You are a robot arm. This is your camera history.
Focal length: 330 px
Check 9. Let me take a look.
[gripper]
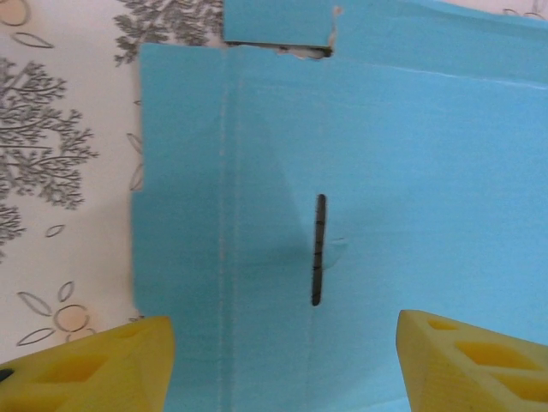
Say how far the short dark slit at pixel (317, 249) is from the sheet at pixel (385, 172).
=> 3.9 centimeters
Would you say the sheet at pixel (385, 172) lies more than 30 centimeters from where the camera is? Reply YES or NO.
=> NO
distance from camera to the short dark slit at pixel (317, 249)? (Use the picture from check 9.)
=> 12.5 centimeters
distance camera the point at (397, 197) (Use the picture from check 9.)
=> 13.0 centimeters
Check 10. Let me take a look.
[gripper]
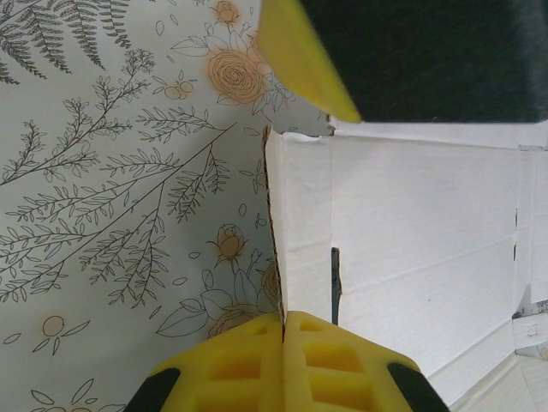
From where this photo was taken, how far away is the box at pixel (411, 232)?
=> 16.0 centimeters
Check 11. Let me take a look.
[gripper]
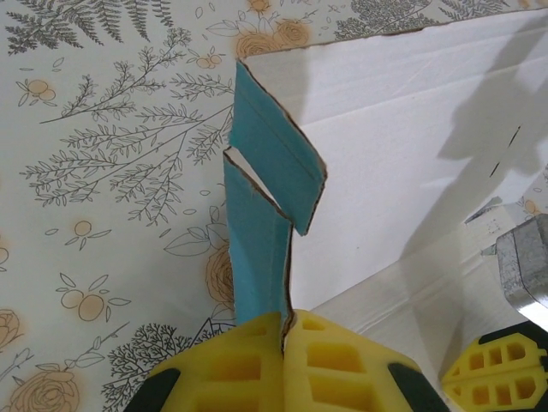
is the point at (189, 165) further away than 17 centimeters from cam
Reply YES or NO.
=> YES
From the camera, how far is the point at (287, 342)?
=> 7.3 centimeters
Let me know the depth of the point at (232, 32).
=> 26.2 centimeters
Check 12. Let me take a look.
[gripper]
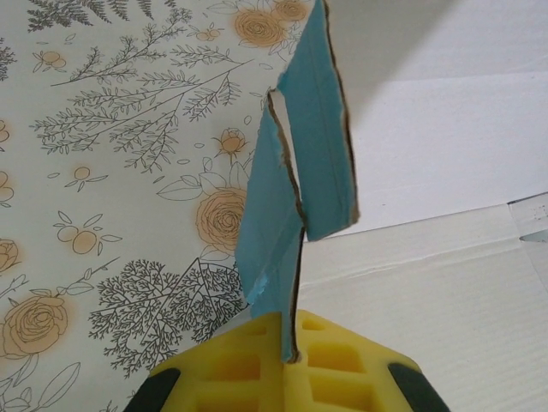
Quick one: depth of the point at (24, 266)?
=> 16.5 centimeters
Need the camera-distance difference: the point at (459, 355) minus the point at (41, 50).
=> -3.4 centimeters
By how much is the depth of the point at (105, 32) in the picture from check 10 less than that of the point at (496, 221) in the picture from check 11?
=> 7.0 centimeters
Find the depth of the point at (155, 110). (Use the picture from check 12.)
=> 21.9 centimeters
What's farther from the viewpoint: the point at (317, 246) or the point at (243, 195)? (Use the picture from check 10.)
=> the point at (243, 195)
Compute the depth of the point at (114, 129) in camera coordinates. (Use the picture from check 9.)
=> 10.1 centimeters
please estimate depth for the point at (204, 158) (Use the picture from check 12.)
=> 21.1 centimeters
